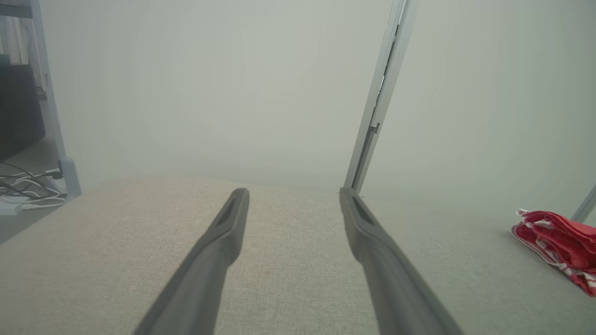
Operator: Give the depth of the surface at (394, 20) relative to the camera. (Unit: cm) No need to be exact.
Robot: approximately 62 cm
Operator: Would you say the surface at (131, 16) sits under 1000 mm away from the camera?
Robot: yes
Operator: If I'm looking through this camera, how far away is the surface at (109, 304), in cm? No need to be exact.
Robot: approximately 21 cm
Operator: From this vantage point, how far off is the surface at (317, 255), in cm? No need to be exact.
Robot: approximately 31 cm
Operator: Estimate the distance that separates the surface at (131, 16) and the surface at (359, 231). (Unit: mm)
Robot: approximately 798 mm
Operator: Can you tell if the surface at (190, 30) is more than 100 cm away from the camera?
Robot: no
